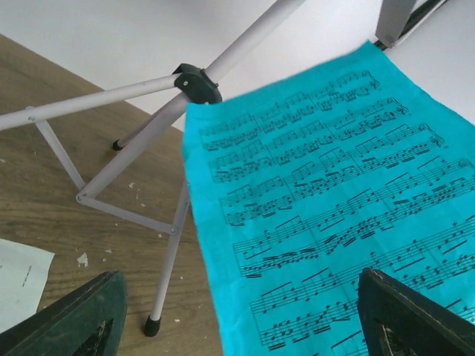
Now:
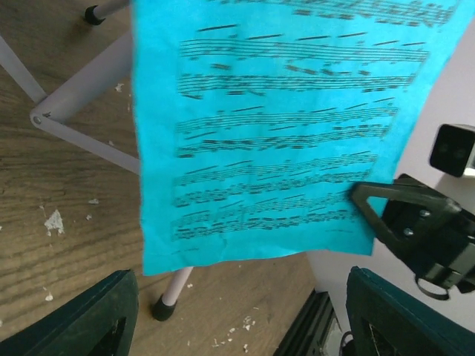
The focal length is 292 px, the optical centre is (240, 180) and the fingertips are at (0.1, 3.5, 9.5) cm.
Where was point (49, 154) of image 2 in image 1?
[83, 221]
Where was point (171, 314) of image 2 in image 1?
[157, 331]
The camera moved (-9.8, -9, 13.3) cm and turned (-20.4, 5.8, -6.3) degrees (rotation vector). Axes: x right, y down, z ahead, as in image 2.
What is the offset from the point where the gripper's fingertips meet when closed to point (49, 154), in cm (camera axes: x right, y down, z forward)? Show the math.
In image 1: (83, 221)
Lens distortion: small
With the camera's turn undone = (83, 221) rotated by (20.4, -5.8, 6.3) degrees = (40, 94)
Parallax in y = 94 − 154 = -60 px
Pixels from centre = 94 − 180 = -86 px
Depth = (focal length × move down − pixels from centre × move ahead) ÷ parallax = (292 × (-9) − (-86) × 13.3) ÷ (-60) = (-2628 − (-1143.8)) ÷ (-60) = -1484.2 ÷ (-60) = 24.7 cm
Right of the camera ≈ -16.4 cm
Down from the camera ≈ -2.2 cm
Offset = (right, down, depth) − fingertips = (-16.4, -2.2, 24.7) − (0.1, 3.5, 9.5) = (-16.5, -5.7, 15.2) cm
Is that point where the fingertips would close? no
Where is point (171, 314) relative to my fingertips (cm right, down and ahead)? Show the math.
In image 1: (157, 331)
Lens distortion: small
With the camera's turn undone = (157, 331) rotated by (20.4, -5.8, 6.3) degrees = (125, 208)
Parallax in y = 208 − 314 = -106 px
Pixels from centre = 208 − 180 = 28 px
Depth = (focal length × move down − pixels from centre × move ahead) ÷ parallax = (292 × (-9) − 28 × 13.3) ÷ (-106) = (-2628 − 372.4) ÷ (-106) = -3000.4 ÷ (-106) = 28.3 cm
Right of the camera ≈ -6.8 cm
Down from the camera ≈ 13.1 cm
Offset = (right, down, depth) − fingertips = (-6.8, 13.1, 28.3) − (0.1, 3.5, 9.5) = (-6.9, 9.6, 18.8) cm
Is that point where the fingertips would close? no
